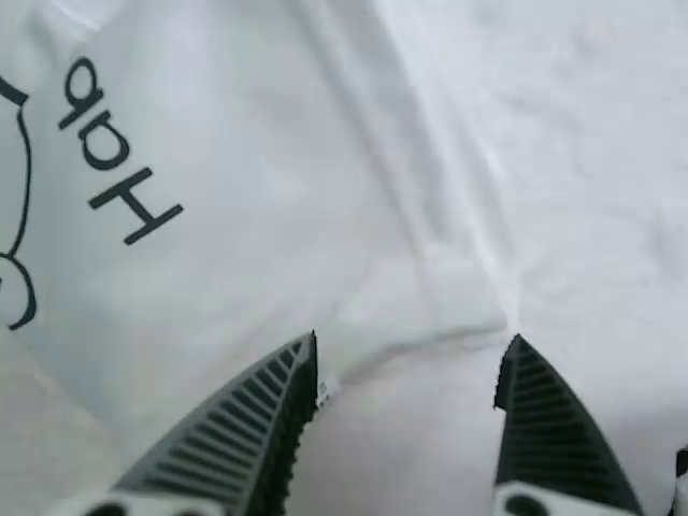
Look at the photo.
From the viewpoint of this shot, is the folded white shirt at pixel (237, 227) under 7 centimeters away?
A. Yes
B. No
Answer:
B
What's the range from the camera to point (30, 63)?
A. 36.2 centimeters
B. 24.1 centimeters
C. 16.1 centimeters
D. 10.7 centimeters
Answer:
C
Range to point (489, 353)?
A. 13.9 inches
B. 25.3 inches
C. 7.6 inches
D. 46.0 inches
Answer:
C
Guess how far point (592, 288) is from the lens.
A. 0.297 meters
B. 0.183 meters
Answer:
B
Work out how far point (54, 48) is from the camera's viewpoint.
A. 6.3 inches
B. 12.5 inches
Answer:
A
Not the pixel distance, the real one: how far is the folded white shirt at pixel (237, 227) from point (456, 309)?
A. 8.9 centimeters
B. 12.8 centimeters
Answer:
A
